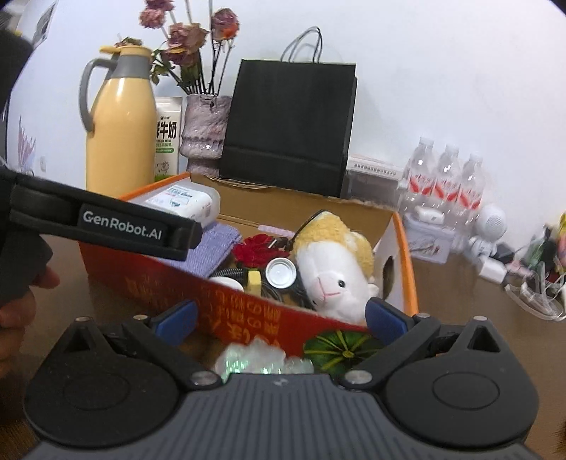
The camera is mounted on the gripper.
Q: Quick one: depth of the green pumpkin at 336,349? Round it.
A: 16 centimetres
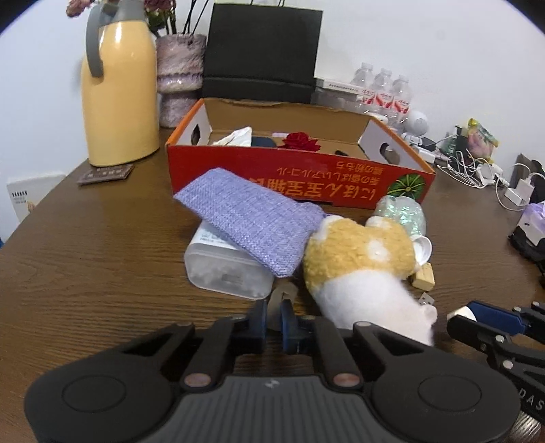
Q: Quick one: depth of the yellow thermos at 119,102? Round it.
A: 29 centimetres
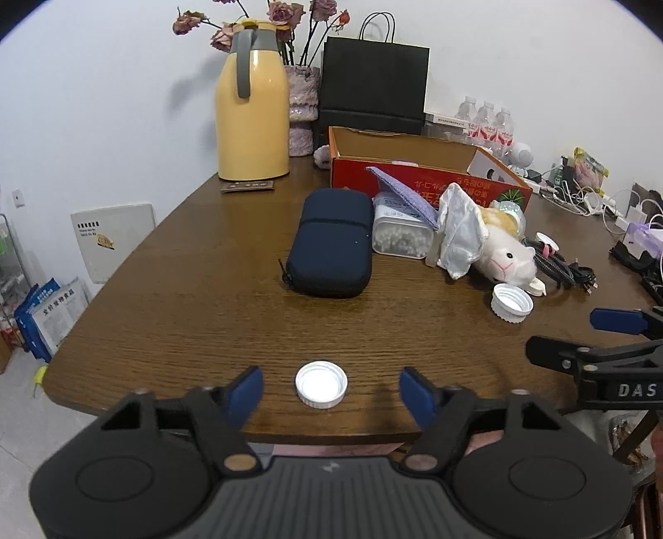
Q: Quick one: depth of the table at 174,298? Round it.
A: 24 centimetres
